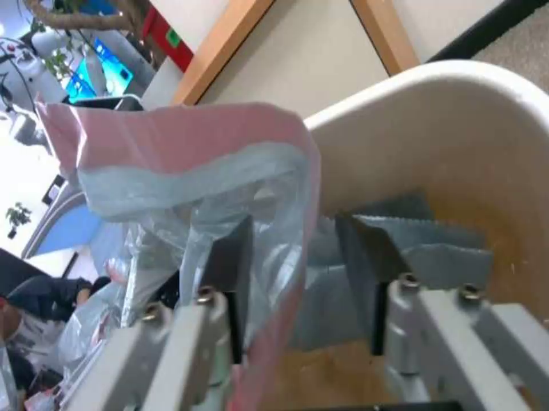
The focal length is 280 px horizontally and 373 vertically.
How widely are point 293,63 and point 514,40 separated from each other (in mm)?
564

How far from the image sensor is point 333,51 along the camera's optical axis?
0.36 metres

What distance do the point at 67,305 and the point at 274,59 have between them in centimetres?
149.3

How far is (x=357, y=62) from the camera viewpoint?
1.192 feet

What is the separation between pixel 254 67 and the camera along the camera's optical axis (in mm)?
374

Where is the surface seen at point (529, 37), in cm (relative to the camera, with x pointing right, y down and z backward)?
(53.0, -26.4, -57.1)

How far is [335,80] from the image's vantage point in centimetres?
38.1

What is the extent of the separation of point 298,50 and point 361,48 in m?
0.08

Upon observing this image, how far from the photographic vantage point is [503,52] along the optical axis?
1.986 feet

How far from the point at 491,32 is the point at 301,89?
56.5cm

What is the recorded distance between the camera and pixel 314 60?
1.198 ft

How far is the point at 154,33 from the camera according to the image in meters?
0.88

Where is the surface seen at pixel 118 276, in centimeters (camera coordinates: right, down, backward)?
(-45.7, 15.4, -81.3)

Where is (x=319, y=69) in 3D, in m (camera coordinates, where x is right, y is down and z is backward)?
(0.061, -0.138, -0.373)

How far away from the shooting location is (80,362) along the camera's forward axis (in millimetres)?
708

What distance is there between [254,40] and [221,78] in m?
0.06

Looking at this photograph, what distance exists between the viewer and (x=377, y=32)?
0.34m
